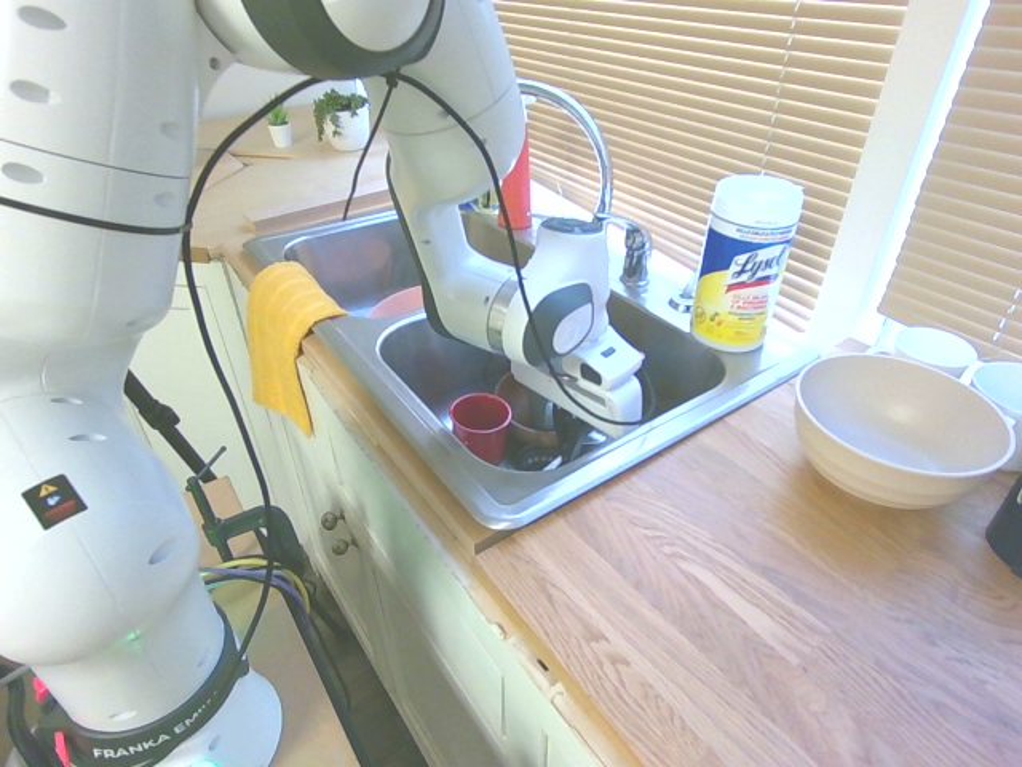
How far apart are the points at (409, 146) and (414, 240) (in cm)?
15.9
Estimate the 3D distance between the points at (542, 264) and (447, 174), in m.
0.192
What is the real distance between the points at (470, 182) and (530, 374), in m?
0.396
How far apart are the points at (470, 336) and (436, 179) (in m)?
0.220
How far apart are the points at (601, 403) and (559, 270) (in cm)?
19.2
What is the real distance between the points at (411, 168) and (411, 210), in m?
0.080
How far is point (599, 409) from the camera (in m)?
0.768
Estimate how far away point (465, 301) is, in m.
0.660
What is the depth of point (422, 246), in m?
0.620
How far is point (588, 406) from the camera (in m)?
0.782
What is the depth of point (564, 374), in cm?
77.3
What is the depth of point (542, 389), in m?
0.841
